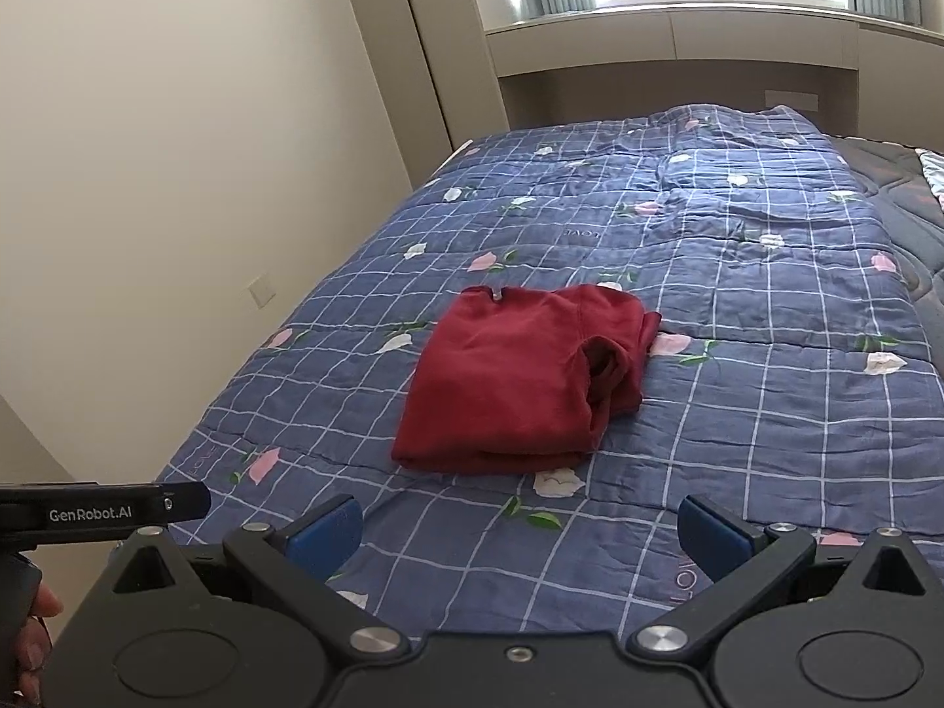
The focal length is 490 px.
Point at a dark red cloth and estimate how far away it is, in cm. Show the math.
Location: (522, 377)
Endpoints: (412, 380), (641, 379)
Apparent size = sqrt((641 - 412)^2 + (380 - 379)^2) = 229 px
True size: about 22.9 cm
Distance from the camera = focal length * true size / apparent size = 490 * 22.9 / 229 = 49.0 cm
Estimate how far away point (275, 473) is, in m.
0.514
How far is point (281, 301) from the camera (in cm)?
155.4
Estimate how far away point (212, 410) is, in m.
0.641
